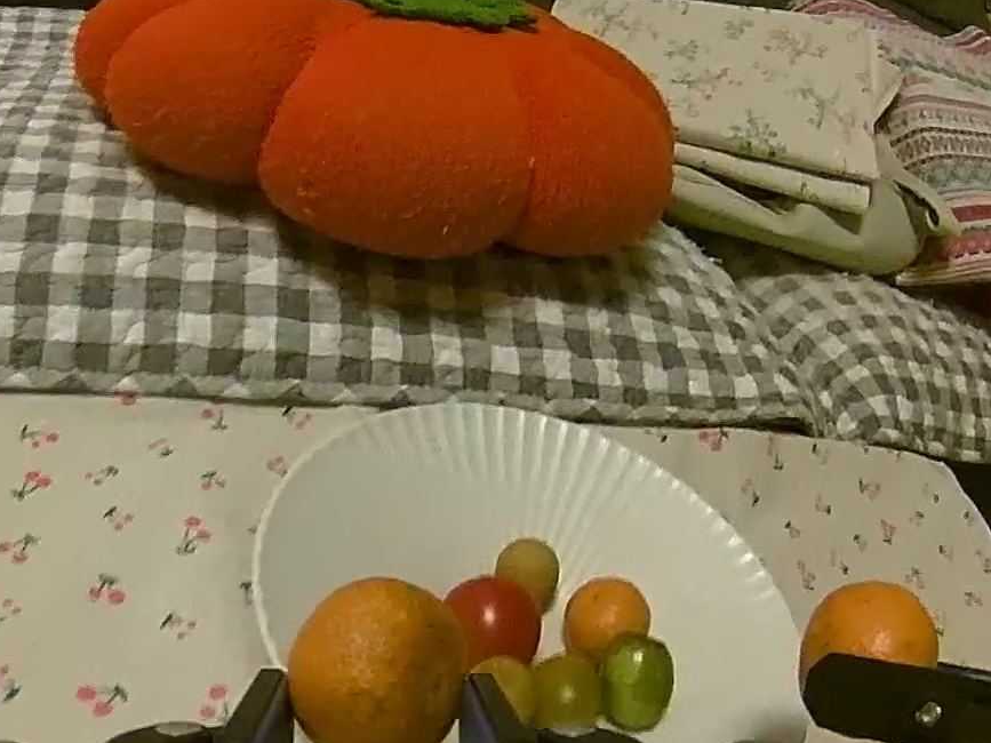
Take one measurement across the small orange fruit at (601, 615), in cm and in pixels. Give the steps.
Real size ≈ 3.5 cm
Endpoints: (561, 637), (642, 594)
Size in pixels = √((642 − 561)² + (637 − 594)²) = 92 px
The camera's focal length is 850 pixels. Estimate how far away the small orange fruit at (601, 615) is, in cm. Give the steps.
Distance = focal length × real size / size in pixels = 850 × 3.5 / 92 = 32.3 cm
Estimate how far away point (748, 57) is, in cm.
60.8
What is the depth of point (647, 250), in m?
0.521
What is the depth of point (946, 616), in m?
0.391
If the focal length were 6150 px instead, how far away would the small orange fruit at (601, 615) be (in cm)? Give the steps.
Distance = focal length × real size / size in pixels = 6150 × 3.5 / 92 = 234.0 cm
